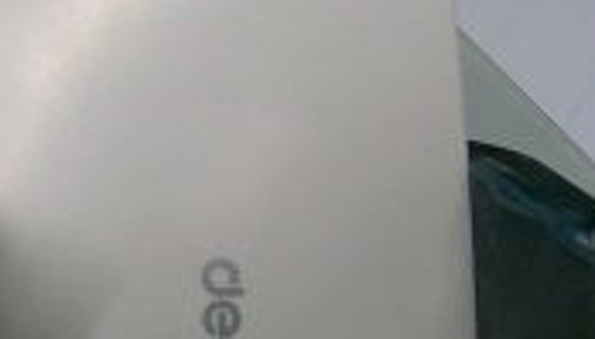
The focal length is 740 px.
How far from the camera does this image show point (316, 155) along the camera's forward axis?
99mm

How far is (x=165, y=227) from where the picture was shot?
93mm

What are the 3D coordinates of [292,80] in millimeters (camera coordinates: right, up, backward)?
(-1, 11, -100)

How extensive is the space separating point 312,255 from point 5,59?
0.05m

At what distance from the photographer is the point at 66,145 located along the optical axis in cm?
9.3

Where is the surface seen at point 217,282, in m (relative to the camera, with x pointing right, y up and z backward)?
(-0.010, -0.014, -0.093)

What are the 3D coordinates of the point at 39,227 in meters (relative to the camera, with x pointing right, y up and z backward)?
(-0.033, -0.007, -0.091)

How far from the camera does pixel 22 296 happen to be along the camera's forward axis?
8.9 centimetres

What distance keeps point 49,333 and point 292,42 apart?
0.05m

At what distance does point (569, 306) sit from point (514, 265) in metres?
0.01

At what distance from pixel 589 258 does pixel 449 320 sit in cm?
2.3

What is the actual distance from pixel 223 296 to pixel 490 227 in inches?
1.36

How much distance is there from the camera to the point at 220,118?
97 mm

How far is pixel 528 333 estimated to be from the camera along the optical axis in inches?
3.55

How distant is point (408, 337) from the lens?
0.10 m

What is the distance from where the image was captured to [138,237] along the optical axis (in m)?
0.09

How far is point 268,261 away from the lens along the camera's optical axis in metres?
0.10
